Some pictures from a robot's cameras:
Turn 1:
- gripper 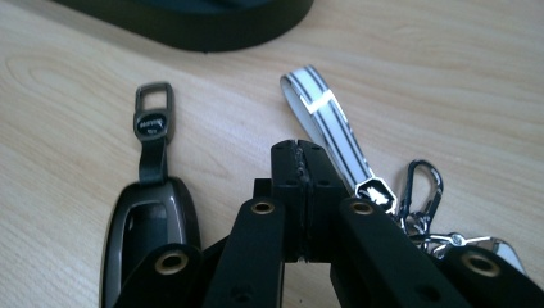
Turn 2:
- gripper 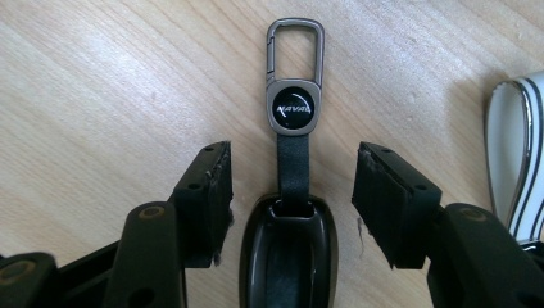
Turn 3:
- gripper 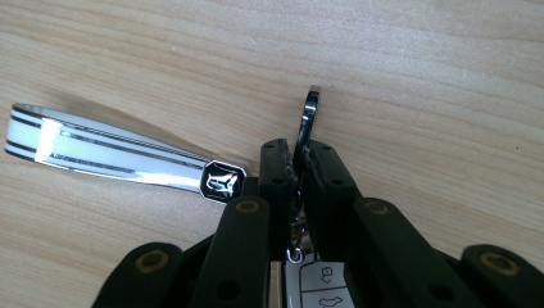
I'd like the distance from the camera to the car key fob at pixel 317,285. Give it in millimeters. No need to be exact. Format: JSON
{"result_mm": 89}
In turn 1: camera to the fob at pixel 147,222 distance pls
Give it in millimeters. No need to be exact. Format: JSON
{"result_mm": 123}
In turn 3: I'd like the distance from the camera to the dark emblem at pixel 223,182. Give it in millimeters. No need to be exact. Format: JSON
{"result_mm": 107}
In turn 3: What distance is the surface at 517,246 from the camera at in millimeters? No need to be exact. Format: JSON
{"result_mm": 113}
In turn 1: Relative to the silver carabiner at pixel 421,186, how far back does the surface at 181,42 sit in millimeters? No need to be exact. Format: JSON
{"result_mm": 37}
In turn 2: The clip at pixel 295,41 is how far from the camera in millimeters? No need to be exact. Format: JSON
{"result_mm": 107}
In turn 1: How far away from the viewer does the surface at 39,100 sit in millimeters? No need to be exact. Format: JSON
{"result_mm": 168}
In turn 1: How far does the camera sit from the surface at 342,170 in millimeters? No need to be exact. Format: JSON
{"result_mm": 137}
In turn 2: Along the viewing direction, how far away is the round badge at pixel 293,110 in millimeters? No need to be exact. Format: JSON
{"result_mm": 103}
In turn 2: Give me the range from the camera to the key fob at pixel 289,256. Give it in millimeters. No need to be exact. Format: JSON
{"result_mm": 108}
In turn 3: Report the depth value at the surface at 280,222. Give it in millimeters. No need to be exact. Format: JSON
{"result_mm": 78}
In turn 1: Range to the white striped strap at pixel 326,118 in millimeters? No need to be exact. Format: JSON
{"result_mm": 140}
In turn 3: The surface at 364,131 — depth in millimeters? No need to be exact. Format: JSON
{"result_mm": 111}
